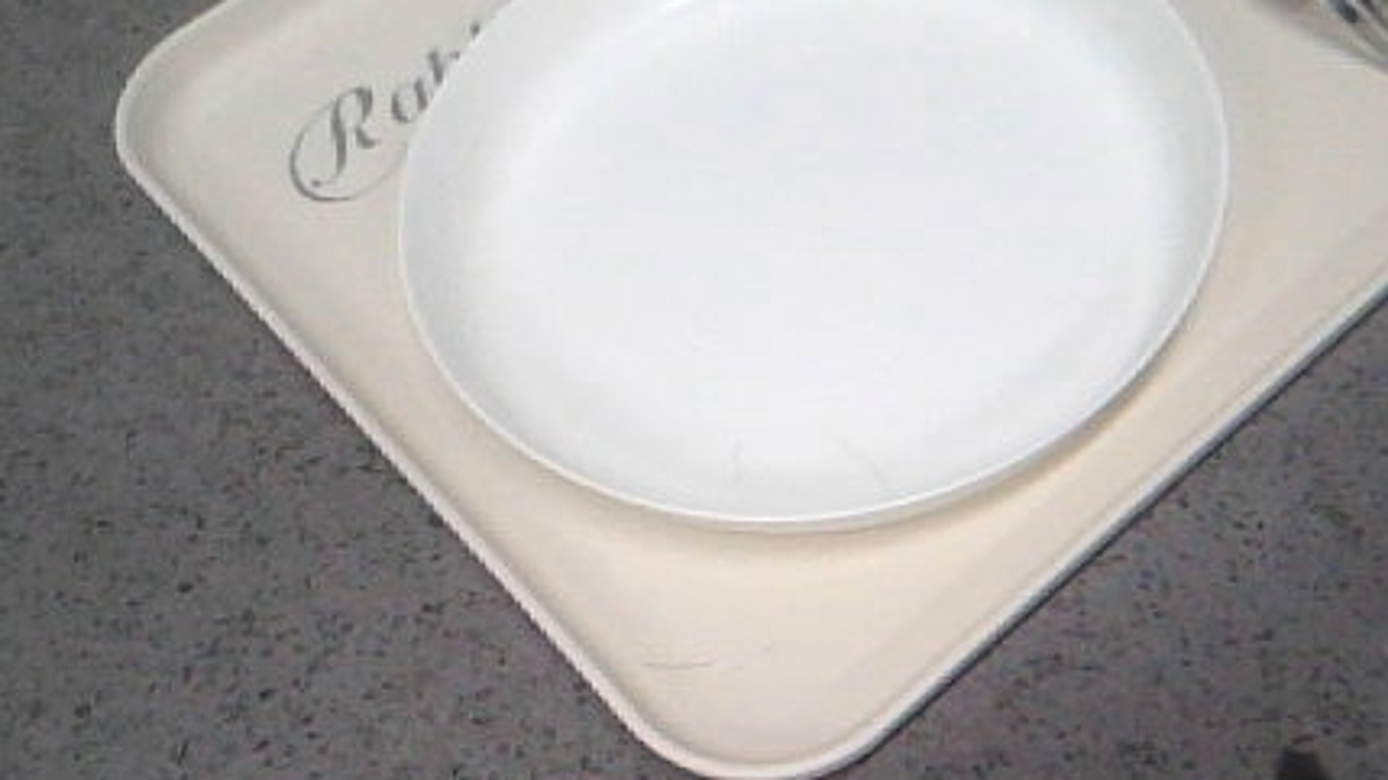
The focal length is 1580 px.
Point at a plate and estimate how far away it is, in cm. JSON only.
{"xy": [813, 202], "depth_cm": 36.9}
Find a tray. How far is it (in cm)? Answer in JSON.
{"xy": [761, 655], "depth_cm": 31.6}
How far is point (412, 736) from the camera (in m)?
0.317
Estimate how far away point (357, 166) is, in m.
0.392
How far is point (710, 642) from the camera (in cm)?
31.9
